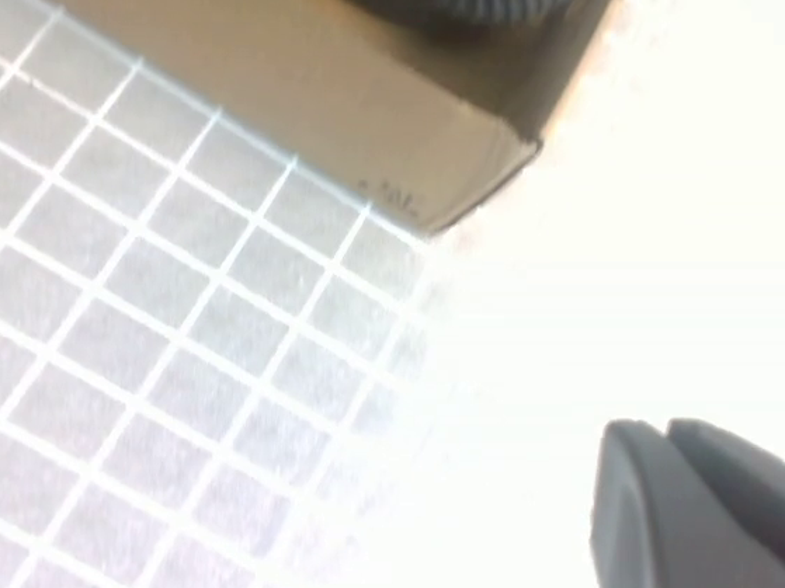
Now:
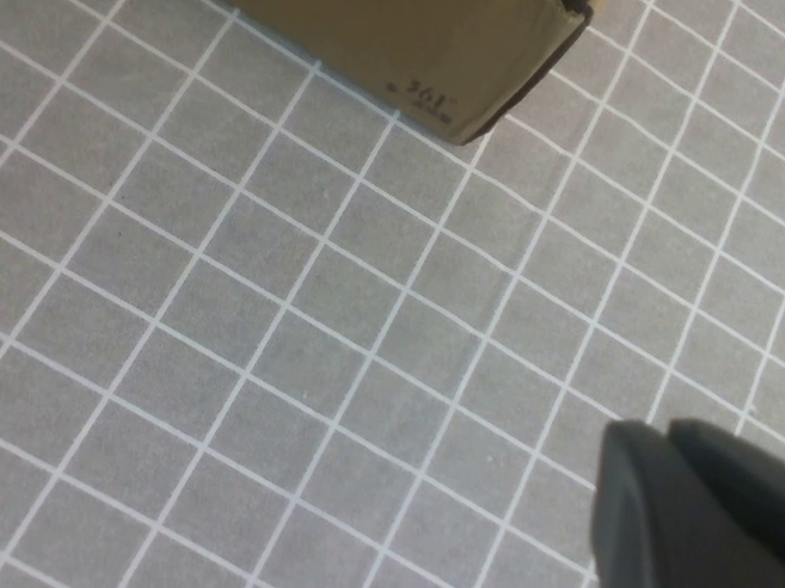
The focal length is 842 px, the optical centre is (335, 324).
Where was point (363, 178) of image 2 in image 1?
[337, 266]
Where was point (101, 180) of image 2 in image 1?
[88, 269]
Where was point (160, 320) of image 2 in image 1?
[142, 401]
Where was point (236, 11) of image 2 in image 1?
[219, 112]
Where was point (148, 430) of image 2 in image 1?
[126, 508]
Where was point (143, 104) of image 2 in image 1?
[130, 198]
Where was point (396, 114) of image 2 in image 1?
[368, 207]
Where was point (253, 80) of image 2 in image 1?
[233, 174]
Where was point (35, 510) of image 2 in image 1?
[17, 587]
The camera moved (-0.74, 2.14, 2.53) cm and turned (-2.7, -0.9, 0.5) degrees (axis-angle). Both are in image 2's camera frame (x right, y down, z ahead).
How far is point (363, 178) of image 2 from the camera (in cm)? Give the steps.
Same point in image 1: (337, 266)
Lens distortion: small
With the camera's turn undone = (337, 266) rotated by (2.7, 0.9, -0.5) degrees = (350, 226)
Parallax in y = 226 - 178 = 48 px
Pixels from centre = 226 - 324 = -98 px
Depth = (focal length * move down - pixels from centre * move ahead) / parallax = (842 * 2.14 - (-98) * 2.53) / 48 = (1801.88 - (-247.94)) / 48 = 2049.82 / 48 = 42.7 cm
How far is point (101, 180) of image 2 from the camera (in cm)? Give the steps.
Same point in image 1: (88, 269)
Lens distortion: small
With the camera's turn undone = (88, 269) rotated by (2.7, 0.9, -0.5) degrees = (101, 231)
Parallax in y = 231 - 180 = 51 px
Pixels from centre = 231 - 324 = -93 px
Depth = (focal length * move down - pixels from centre * move ahead) / parallax = (842 * 2.14 - (-93) * 2.53) / 51 = (1801.88 - (-235.29)) / 51 = 2037.17 / 51 = 39.9 cm
